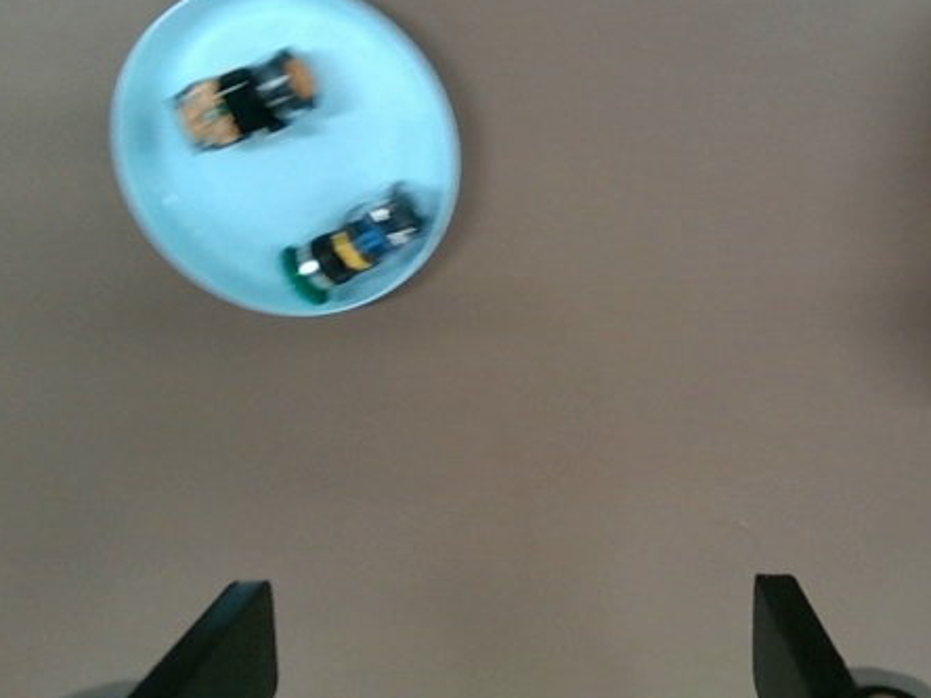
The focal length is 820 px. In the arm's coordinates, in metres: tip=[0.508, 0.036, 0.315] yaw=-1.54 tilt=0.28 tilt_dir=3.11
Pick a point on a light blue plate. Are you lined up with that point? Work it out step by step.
Light blue plate: pixel (221, 212)
Spot straight below the gripper: (560, 193)
Offset right in the picture ~ -0.196 m
Offset up in the picture ~ -0.006 m
Picture right, in the arm's axes = (cos(yaw), sin(yaw)) = (cos(-1.54), sin(-1.54)) = (0.031, -1.000)
Picture up, in the arm's axes = (-sin(yaw), cos(yaw)) = (1.000, 0.031)
Move = offset right * picture right + offset up * picture up = -0.196 * (0.031, -1.000) + (-0.006) * (1.000, 0.031) = (-0.012, 0.196) m
Goal = tip + move = (0.508, 0.036) + (-0.012, 0.196) = (0.496, 0.232) m
Distance to move = sqrt((-0.012)**2 + 0.196**2) = 0.196 m
Lined up (within 0.02 m)? 0.196 >= 0.02, so no
